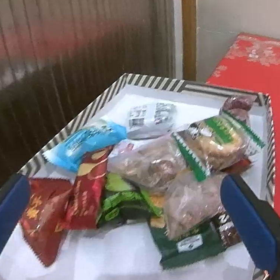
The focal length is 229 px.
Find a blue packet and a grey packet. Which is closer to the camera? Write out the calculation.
Blue packet: at (87, 145), depth ≈ 22.3 cm
Grey packet: at (150, 115), depth ≈ 27.9 cm
Comparison: 22.3 < 27.9
Closer: blue packet
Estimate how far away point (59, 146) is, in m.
0.22
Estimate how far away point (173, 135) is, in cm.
21.3
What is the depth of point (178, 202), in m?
0.16
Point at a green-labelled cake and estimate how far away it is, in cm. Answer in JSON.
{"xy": [218, 140], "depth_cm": 18.1}
